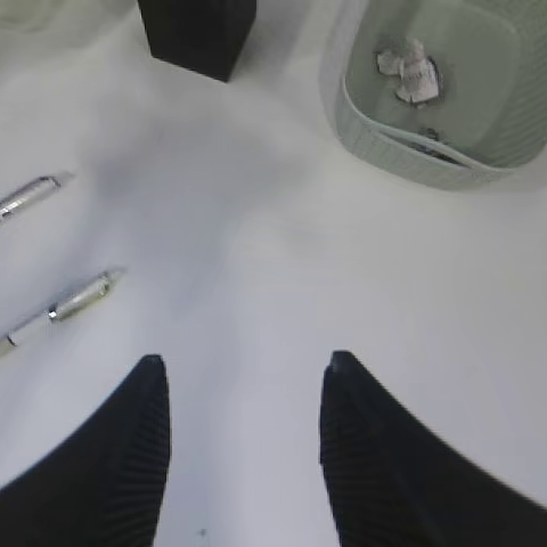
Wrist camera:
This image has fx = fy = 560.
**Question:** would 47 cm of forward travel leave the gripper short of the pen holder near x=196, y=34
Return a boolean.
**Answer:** False

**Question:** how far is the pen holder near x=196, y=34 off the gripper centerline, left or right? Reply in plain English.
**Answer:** Around 3 cm to the left.

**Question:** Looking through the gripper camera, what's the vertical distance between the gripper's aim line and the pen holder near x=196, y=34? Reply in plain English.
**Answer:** The pen holder near x=196, y=34 is 5 cm up.

